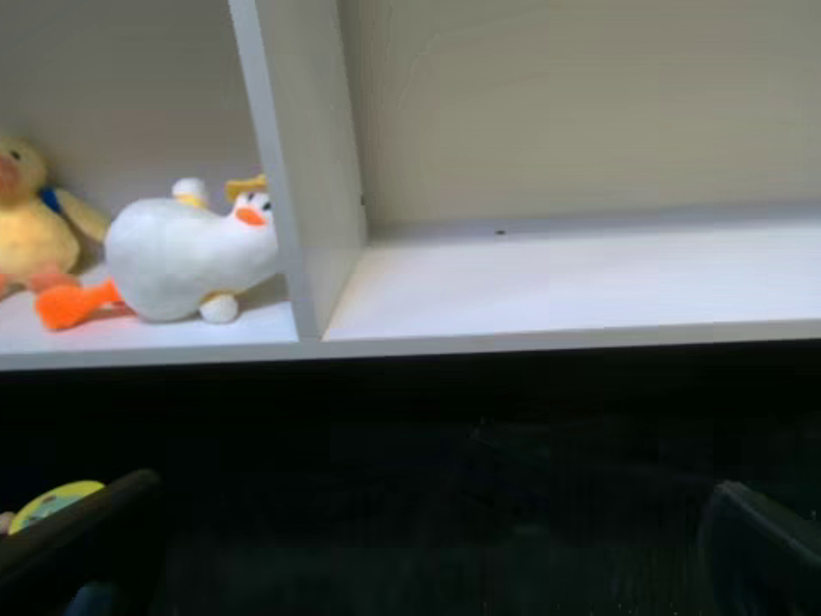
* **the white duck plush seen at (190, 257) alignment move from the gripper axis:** 5.8 inches left / 2.1 inches down
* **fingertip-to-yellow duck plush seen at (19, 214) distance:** 17.6 inches
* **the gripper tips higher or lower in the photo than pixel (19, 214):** lower
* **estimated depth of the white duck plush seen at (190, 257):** 12.9 inches
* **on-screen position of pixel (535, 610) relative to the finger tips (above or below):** below
